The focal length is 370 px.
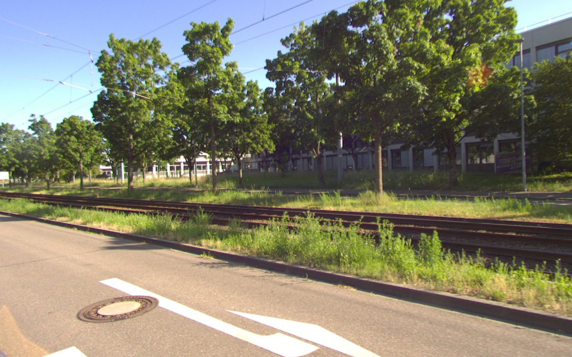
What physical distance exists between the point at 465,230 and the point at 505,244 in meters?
2.08

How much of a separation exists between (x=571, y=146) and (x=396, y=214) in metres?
17.9

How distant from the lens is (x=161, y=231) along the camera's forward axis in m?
9.30

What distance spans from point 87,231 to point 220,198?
10.2 m

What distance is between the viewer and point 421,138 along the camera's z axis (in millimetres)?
28727

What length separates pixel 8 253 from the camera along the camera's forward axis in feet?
26.7

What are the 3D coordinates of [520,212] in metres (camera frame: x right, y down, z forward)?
(7.45, 1.04, 11.71)

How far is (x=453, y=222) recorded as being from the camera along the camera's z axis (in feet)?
35.0

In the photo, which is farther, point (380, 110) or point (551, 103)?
point (551, 103)

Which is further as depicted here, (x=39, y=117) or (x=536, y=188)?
(x=39, y=117)

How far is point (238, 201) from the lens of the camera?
20067mm

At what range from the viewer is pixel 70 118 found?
39934 millimetres

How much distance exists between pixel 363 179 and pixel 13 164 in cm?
6172

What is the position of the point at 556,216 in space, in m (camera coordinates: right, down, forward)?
(7.74, 1.06, 10.50)

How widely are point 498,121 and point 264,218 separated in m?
19.2

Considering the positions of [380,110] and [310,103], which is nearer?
[380,110]

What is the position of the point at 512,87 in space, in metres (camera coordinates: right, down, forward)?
(13.11, -5.13, 21.28)

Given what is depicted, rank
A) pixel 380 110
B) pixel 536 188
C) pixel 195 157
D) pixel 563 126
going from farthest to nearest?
pixel 195 157 → pixel 563 126 → pixel 536 188 → pixel 380 110

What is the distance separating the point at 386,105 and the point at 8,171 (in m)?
82.0

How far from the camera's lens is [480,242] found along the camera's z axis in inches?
330

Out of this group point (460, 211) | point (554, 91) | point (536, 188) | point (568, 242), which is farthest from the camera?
point (554, 91)

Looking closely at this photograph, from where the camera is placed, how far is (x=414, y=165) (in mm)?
45710

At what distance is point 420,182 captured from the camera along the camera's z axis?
28120mm
